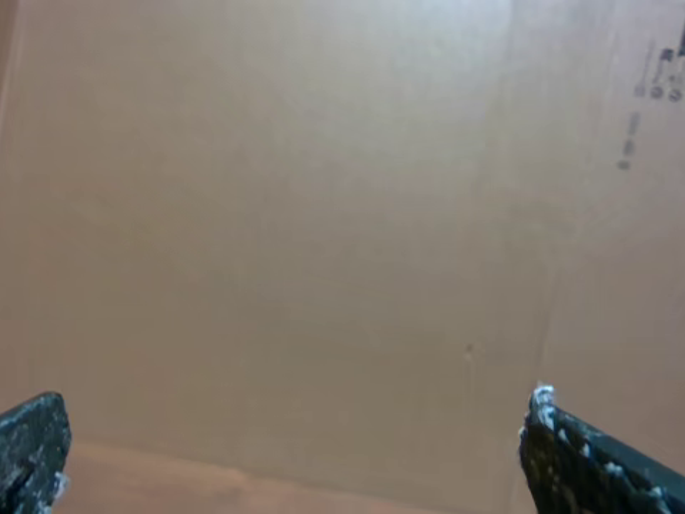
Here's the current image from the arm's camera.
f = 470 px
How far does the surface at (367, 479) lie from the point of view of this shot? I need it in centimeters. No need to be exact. The camera is 66cm from the surface at (367, 479).
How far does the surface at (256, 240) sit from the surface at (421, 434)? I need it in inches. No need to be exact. Just about 14in.
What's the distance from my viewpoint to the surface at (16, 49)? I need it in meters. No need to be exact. About 0.61m from the camera.
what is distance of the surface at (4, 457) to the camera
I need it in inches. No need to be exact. The camera is 3in from the surface at (4, 457).
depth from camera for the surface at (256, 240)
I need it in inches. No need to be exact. Looks like 25in.
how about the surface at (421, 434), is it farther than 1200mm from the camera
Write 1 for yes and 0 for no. 0
